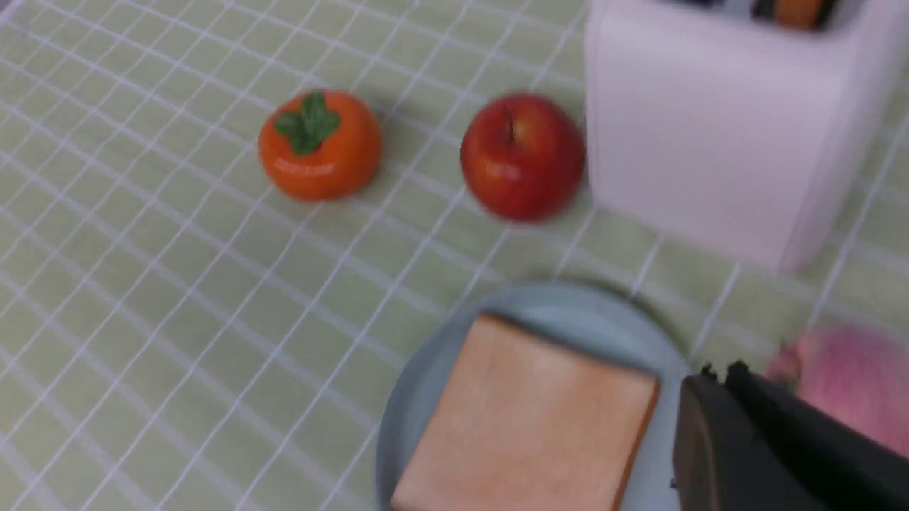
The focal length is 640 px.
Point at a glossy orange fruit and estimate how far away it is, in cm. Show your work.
Position in the image: (320, 137)
Endpoints: (259, 149), (380, 141)
Size in pixels = √((380 − 259)² + (149 − 141)²) = 121 px
Real size ≈ 9.1 cm
Depth = focal length × real size / size in pixels = 640 × 9.1 / 121 = 48.1 cm
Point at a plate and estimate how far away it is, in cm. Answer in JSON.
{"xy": [569, 313], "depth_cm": 40.7}
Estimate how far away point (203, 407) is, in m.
0.46
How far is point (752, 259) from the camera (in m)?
0.38
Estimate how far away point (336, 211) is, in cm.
51.1
